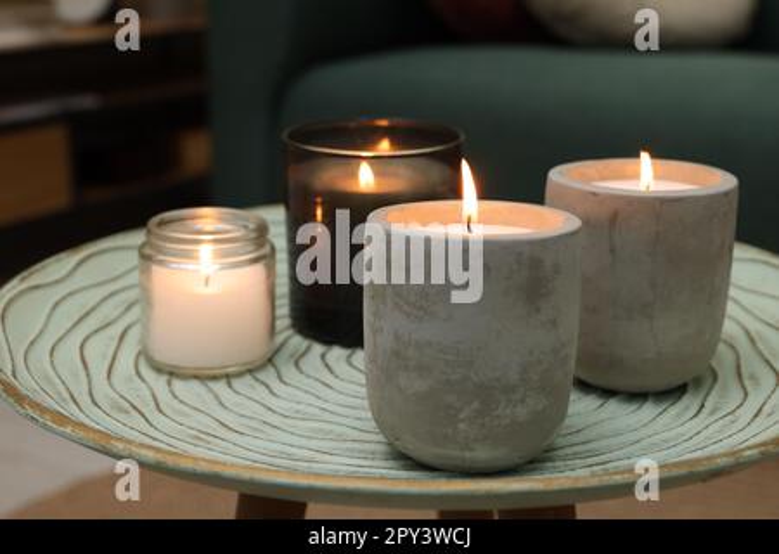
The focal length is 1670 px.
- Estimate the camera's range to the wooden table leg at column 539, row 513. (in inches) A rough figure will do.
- Approximately 30 inches.
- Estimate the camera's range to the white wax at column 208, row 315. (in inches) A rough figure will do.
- Approximately 30 inches.
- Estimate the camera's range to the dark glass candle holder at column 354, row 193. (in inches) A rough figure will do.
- Approximately 30 inches.
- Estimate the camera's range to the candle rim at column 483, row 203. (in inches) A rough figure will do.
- Approximately 26 inches.
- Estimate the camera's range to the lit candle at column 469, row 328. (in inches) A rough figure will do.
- Approximately 24 inches.
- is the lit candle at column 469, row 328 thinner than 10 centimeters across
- yes
